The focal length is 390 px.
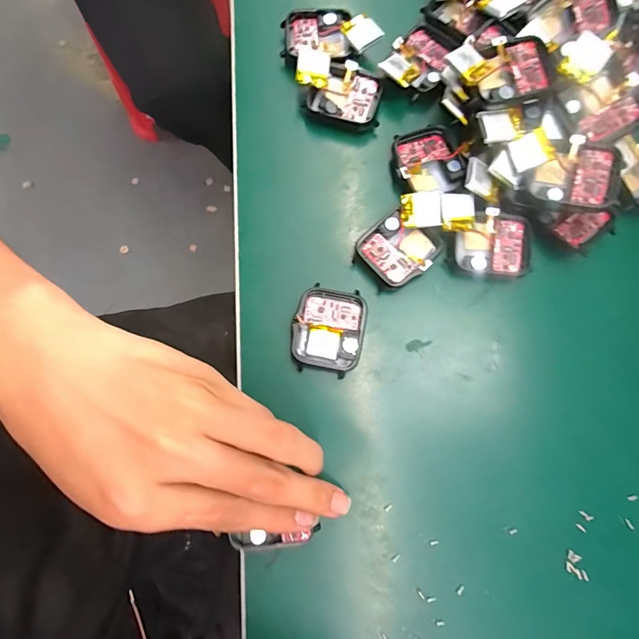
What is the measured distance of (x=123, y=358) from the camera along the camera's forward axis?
0.560 feet

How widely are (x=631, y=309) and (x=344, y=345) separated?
17.5 cm

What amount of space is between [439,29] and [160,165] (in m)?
0.918

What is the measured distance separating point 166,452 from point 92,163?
1162 mm

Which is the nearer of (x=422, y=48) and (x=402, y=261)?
(x=402, y=261)

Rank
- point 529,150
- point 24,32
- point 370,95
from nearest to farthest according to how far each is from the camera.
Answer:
point 529,150 → point 370,95 → point 24,32

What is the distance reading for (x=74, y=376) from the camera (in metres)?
0.162

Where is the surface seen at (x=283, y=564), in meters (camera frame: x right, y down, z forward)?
(-0.020, 0.139, 0.221)

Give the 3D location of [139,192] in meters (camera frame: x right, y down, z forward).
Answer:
(-0.470, -0.333, 1.022)

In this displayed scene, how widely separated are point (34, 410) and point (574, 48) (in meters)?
0.313

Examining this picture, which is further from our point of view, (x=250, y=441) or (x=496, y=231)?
(x=496, y=231)

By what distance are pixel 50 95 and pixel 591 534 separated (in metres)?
1.429

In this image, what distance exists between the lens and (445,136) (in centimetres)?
23.3

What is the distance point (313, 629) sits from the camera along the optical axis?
0.206 metres

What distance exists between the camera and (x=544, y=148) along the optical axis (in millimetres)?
208

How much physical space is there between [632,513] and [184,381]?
0.236 meters

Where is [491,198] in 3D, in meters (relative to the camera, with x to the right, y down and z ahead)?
(0.096, -0.067, 0.217)

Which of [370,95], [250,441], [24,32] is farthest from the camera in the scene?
[24,32]

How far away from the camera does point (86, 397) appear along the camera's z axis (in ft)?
0.517

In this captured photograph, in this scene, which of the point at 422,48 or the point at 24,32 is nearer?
the point at 422,48

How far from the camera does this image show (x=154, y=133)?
99.7 centimetres

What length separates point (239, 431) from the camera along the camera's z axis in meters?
0.163

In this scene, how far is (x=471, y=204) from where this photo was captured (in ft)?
0.718
